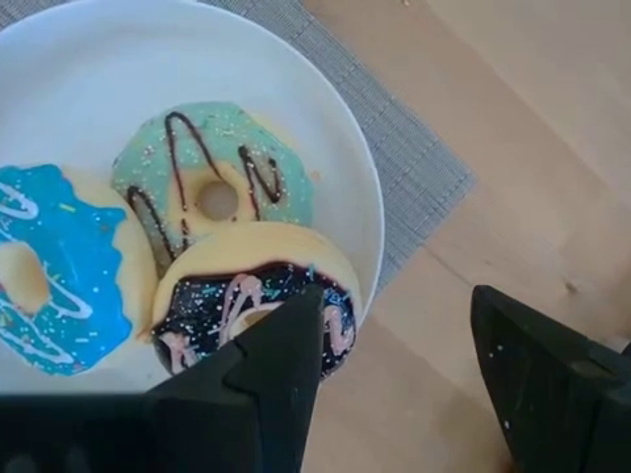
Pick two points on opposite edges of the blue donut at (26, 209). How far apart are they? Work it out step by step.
Real size: about 7.7 cm
Edge pixels: (51, 164), (60, 374)
Size in pixels = sqrt((60 - 51)^2 + (374 - 164)^2) = 210 px
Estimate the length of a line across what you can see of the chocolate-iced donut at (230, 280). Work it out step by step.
Real size: about 7.7 cm
Edge pixels: (157, 295), (360, 302)
Size in pixels = sqrt((360 - 157)^2 + (302 - 295)^2) = 203 px
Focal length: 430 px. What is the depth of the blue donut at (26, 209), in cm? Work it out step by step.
Distance = focal length * real size / size in pixels = 430 * 7.7 / 210 = 15.8 cm
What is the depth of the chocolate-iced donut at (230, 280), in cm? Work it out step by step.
Distance = focal length * real size / size in pixels = 430 * 7.7 / 203 = 16.3 cm
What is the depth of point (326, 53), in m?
0.213
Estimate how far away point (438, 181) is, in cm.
22.6
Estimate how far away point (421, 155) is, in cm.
22.4
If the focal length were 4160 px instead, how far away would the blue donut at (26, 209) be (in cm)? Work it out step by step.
Distance = focal length * real size / size in pixels = 4160 * 7.7 / 210 = 152.5 cm
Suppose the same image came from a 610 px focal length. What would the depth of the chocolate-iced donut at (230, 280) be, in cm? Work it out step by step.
Distance = focal length * real size / size in pixels = 610 * 7.7 / 203 = 23.1 cm
